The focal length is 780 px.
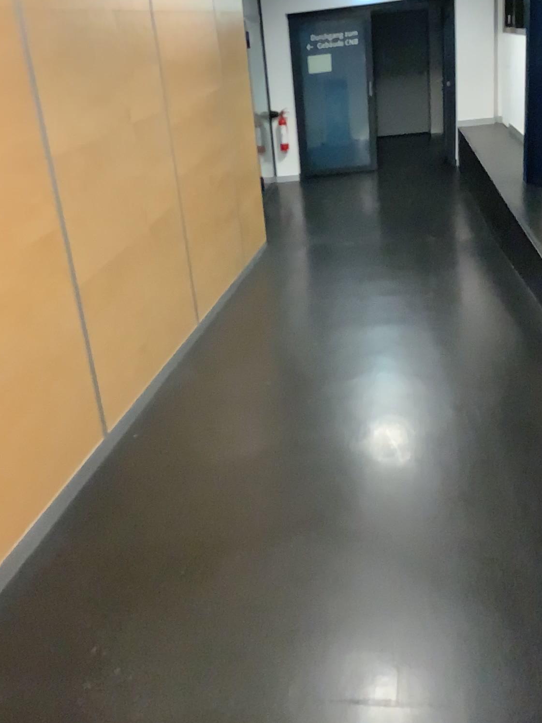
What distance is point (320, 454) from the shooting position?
304 centimetres

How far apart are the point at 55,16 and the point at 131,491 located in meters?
1.79

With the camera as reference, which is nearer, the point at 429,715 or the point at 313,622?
the point at 429,715

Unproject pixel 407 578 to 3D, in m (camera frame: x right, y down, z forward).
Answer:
(0.39, 0.61, 2.24)

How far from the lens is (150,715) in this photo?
1.81 metres

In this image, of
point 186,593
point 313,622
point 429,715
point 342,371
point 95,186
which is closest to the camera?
point 429,715

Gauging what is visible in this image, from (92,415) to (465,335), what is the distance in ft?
6.99

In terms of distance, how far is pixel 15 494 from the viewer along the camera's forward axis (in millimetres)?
2460

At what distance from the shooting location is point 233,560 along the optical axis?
7.86 feet

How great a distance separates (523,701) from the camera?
5.81 feet

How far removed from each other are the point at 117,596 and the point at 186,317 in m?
2.50

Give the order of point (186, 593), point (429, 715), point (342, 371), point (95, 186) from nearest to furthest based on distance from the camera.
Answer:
point (429, 715) < point (186, 593) < point (95, 186) < point (342, 371)

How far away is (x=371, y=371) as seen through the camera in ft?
12.6

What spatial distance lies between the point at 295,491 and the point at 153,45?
2.56 meters

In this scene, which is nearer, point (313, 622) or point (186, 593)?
point (313, 622)

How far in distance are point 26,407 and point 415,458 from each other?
1410mm

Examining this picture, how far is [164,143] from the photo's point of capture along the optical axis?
4.16 meters

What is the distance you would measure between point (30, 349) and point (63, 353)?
0.91 ft

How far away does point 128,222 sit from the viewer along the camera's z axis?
3573 millimetres

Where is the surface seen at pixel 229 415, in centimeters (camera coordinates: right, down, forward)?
(-19, 24, 350)

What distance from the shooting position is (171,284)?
4.27 m

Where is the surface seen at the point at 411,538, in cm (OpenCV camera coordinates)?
(43, 54, 243)
